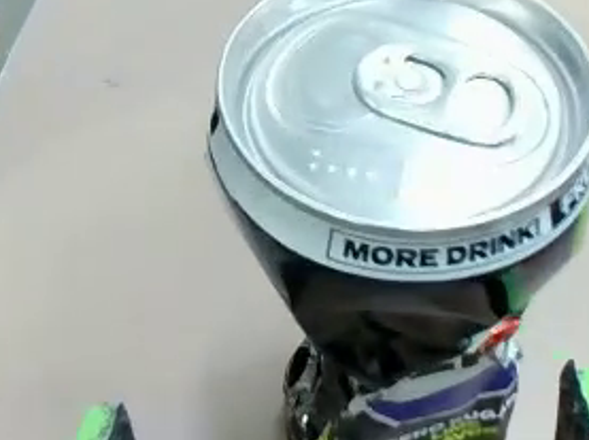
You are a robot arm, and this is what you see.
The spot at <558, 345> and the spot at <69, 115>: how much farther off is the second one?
5.9 cm
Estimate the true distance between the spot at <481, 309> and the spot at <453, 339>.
1.3 cm
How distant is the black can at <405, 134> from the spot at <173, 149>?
17.8 cm
